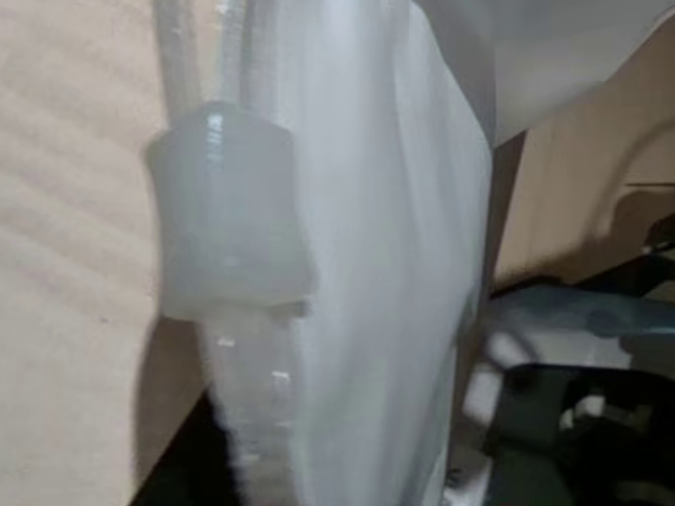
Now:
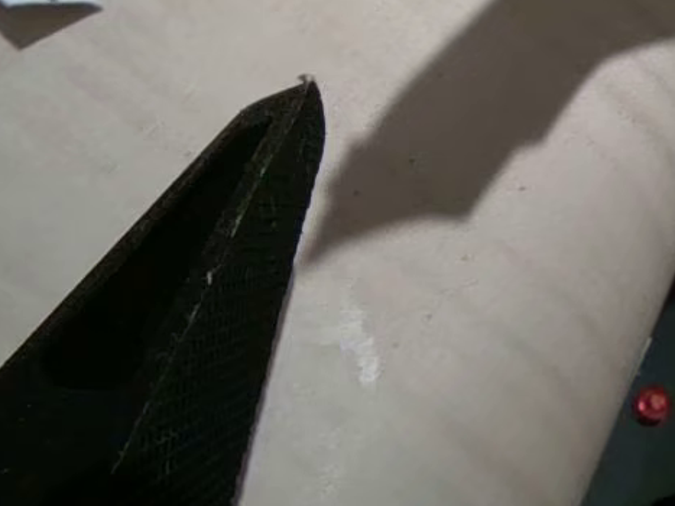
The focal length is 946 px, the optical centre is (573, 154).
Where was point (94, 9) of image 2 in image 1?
out of view
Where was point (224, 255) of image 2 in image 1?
on the gripper
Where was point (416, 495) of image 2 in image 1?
out of view
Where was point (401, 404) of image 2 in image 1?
out of view
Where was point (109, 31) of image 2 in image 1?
out of view
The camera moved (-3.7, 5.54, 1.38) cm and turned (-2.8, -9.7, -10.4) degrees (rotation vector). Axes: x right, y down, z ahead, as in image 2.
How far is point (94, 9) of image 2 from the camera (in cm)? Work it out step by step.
Same point in image 1: out of view, so can't triangulate
Estimated depth ≈ 17.6 cm
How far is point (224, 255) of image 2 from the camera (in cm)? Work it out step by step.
Same point in image 1: it moves with the camera, so can't triangulate
Estimated depth ≈ 9.1 cm
